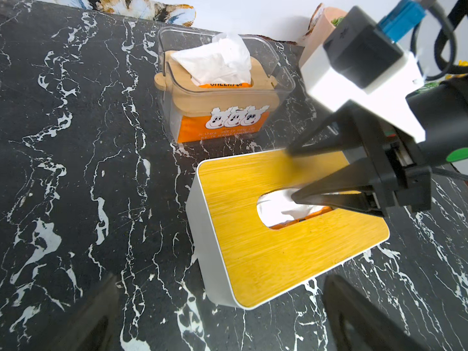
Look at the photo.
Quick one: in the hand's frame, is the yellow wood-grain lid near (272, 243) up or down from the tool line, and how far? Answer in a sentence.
Move the gripper 0.059 metres down.
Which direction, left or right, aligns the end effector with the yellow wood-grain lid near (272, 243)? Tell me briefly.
Right.
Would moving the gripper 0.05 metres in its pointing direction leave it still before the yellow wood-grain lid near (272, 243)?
yes
